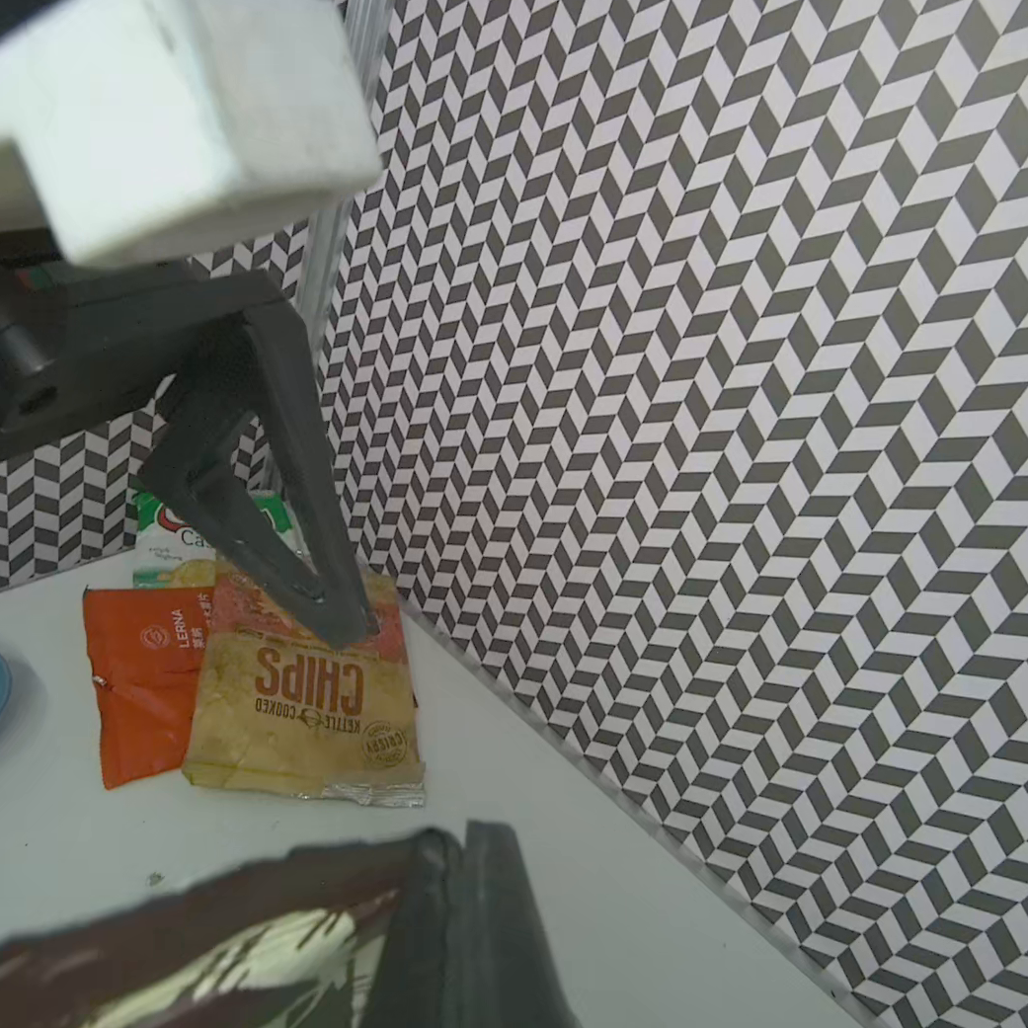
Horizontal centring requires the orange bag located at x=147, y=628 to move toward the right.
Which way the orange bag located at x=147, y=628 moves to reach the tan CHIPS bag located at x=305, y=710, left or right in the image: right.
